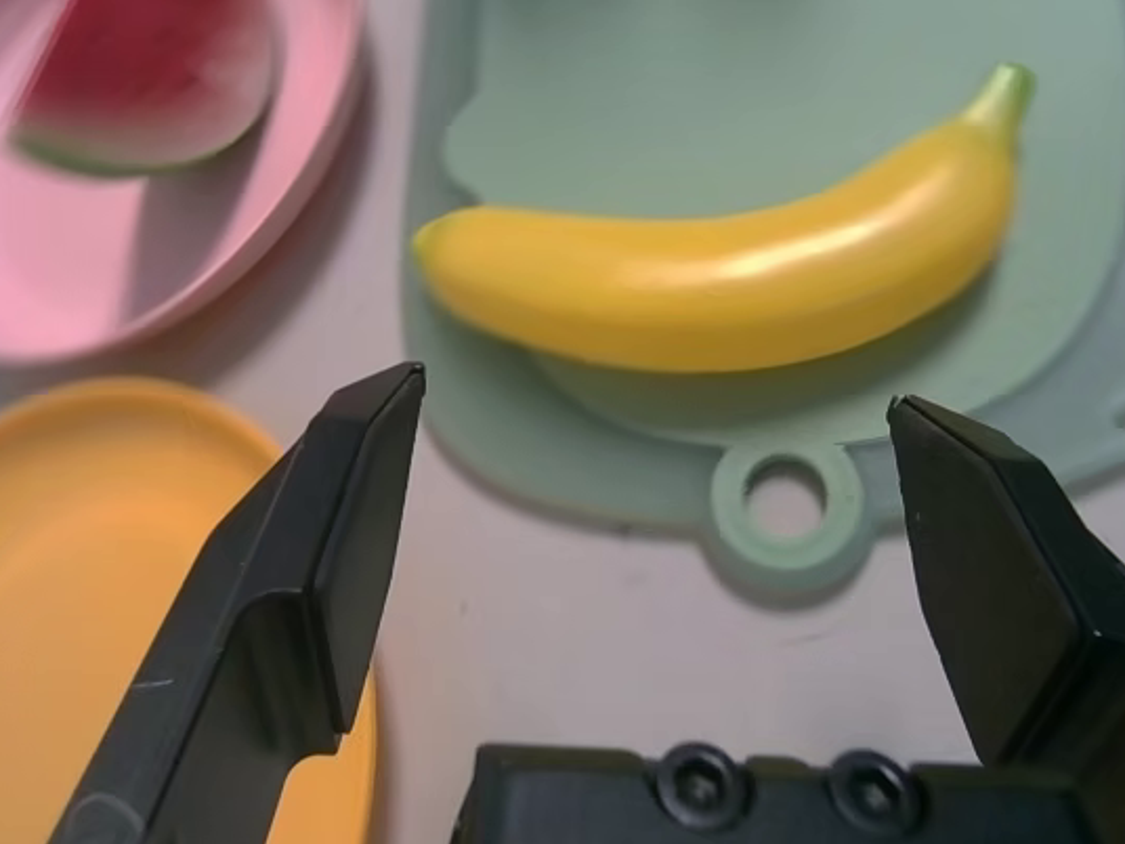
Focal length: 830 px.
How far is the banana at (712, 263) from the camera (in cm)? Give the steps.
Real span ≈ 13.7 cm
Edge pixels: (476, 327), (1015, 183)
Span in the image = √((1015 - 476)² + (327 - 183)²) = 558 px
Distance from the camera = focal length × real span / span in the image = 830 × 13.7 / 558 = 20.4 cm
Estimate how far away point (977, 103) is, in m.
0.199
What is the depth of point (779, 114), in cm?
23.9
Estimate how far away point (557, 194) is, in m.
0.250
